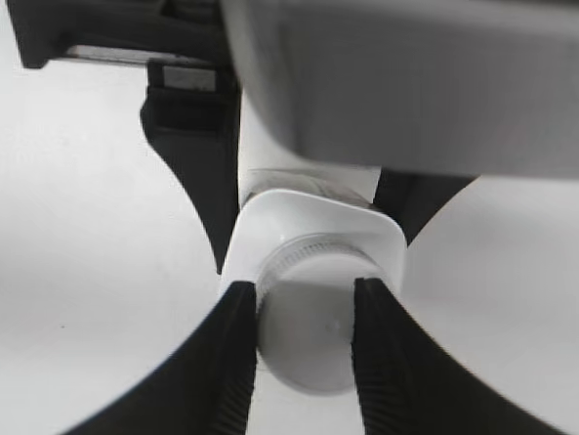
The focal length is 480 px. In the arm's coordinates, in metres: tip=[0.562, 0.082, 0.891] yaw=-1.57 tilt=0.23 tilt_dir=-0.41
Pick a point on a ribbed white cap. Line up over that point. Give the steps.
Ribbed white cap: at (305, 318)
Going straight down, the gripper lands at: (306, 317)
Gap right in the picture ≈ -0.001 m
Gap up in the picture ≈ 0.003 m
Picture right, in the arm's axes = (cos(yaw), sin(yaw)) = (cos(-1.57), sin(-1.57)) = (0.001, -1.000)
Picture up, in the arm's axes = (-sin(yaw), cos(yaw)) = (1.000, 0.001)
Move = gap right × picture right + gap up × picture up = -0.001 × (0.001, -1.000) + 0.003 × (1.000, 0.001) = (0.003, 0.001) m
New position = tip + move = (0.562, 0.082) + (0.003, 0.001) = (0.565, 0.083) m
Length of the move = √(0.003² + 0.001²) = 0.003 m
Lined up to begin with (within 0.02 m)? 0.003 < 0.02, so yes
